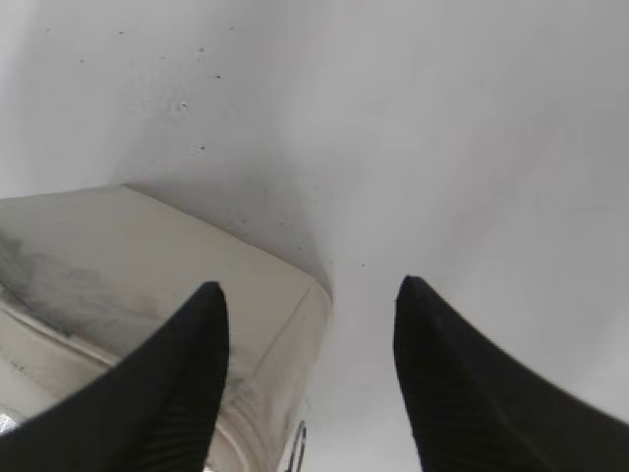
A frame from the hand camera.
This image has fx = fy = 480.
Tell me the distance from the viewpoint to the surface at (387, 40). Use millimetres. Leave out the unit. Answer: 260
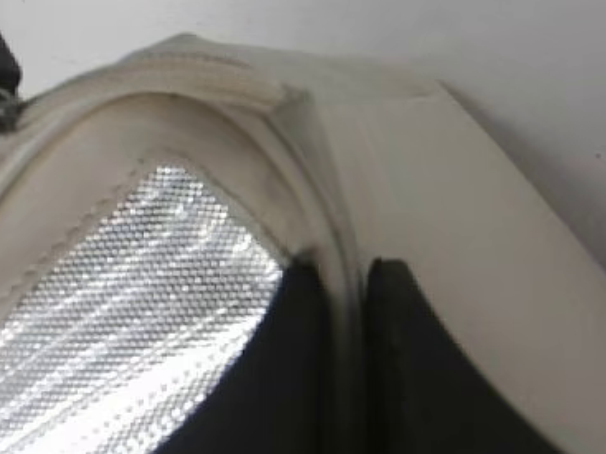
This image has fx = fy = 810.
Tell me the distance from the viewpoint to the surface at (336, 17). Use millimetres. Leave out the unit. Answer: 257
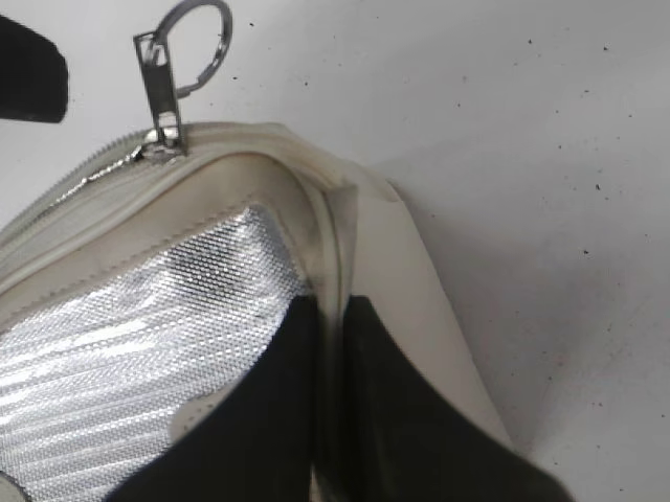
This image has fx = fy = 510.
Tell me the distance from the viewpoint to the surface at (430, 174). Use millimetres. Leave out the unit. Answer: 243
